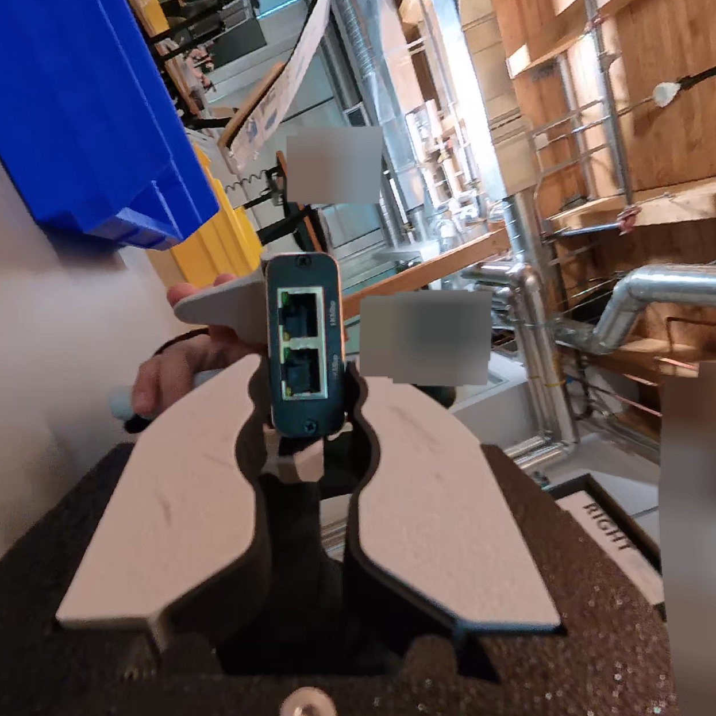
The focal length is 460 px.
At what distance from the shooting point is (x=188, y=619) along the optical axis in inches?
2.31

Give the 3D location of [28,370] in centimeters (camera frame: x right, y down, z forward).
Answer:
(-16.9, 0.7, 21.9)

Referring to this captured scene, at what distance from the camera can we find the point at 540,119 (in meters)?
4.162

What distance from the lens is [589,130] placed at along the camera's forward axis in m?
3.922

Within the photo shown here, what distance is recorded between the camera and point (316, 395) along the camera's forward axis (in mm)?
130

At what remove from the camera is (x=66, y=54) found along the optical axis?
278 millimetres

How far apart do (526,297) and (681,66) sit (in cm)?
151.4

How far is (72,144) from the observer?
28.7 centimetres

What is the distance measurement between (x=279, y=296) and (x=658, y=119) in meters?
4.007

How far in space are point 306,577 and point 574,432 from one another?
4.185 metres

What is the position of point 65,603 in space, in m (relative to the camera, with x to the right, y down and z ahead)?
(-0.040, 0.034, 0.057)

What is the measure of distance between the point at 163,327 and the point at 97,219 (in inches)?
7.21

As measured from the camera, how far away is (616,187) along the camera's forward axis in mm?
3915

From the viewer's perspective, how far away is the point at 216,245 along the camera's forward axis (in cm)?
69.9

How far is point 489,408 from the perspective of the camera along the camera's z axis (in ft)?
14.464

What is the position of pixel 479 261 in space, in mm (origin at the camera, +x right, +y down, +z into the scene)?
(1037, -816, 4354)

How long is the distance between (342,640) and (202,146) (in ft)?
4.046
